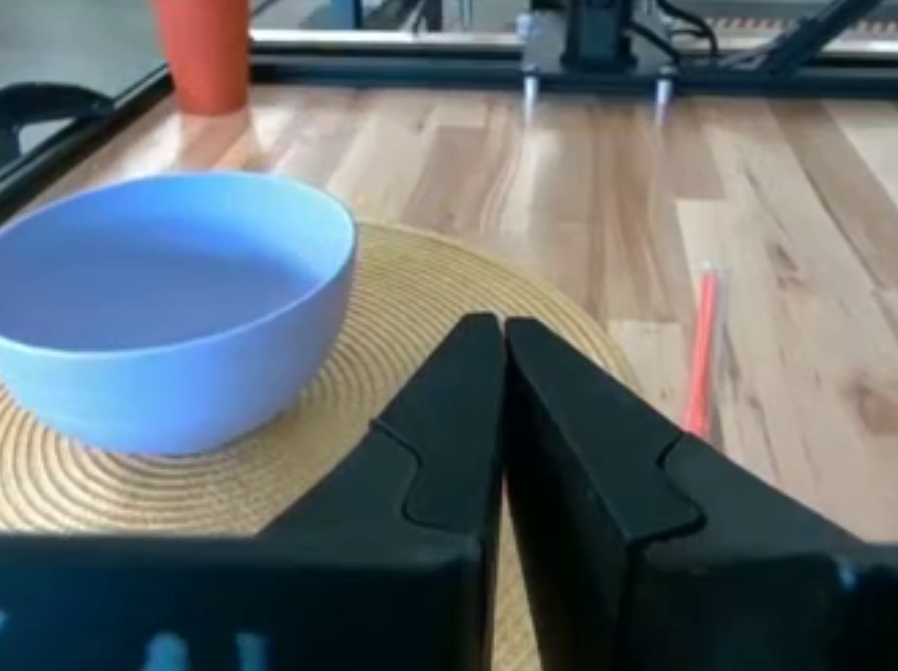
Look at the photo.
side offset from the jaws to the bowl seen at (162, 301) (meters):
left 0.13
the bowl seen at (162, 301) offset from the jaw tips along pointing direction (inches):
10
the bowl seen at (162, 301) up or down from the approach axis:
down
